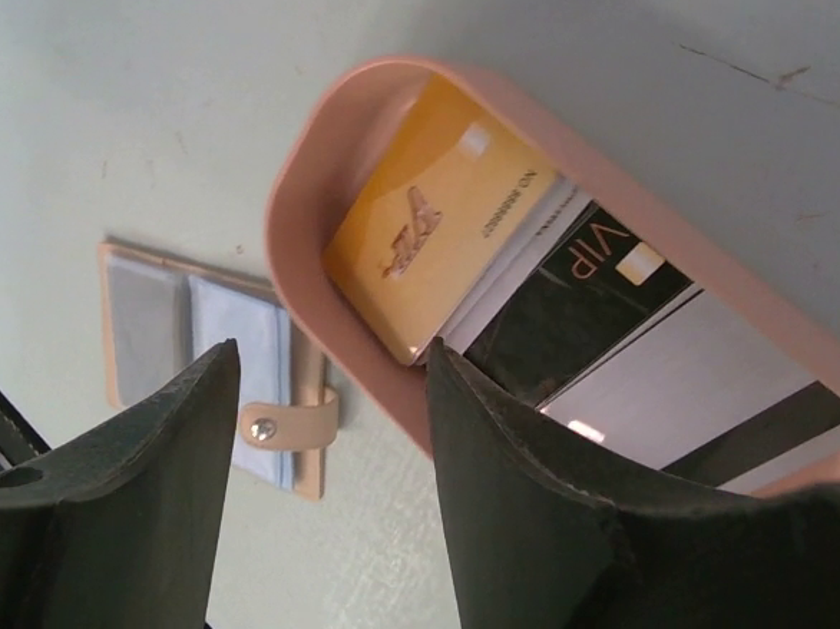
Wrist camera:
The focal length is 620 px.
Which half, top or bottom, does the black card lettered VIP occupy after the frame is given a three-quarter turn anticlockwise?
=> Bottom
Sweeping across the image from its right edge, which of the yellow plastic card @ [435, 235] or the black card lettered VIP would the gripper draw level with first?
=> The black card lettered VIP
